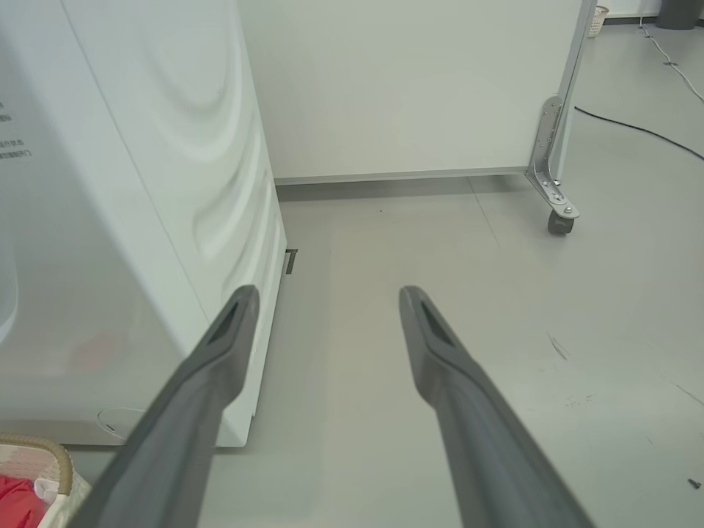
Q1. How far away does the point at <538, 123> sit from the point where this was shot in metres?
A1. 0.855

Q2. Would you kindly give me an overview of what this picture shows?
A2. Two grey gripper fingers reach forward over a smooth, pale grey floor. A large white appliance stands on the left with part of a basket holding red fabric in front of it, and a white panel on a wheeled metal frame stands across the back. Some cables lie on the floor at the upper right.

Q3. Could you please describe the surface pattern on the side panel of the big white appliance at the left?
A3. It has smooth, curved ridges moulded into it, like ripples or waves.

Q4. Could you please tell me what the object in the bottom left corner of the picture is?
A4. A basket with red fabric inside

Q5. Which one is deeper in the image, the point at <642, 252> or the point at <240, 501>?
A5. point at <642, 252>

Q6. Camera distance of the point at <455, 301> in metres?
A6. 0.700

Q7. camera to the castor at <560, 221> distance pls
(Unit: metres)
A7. 0.805

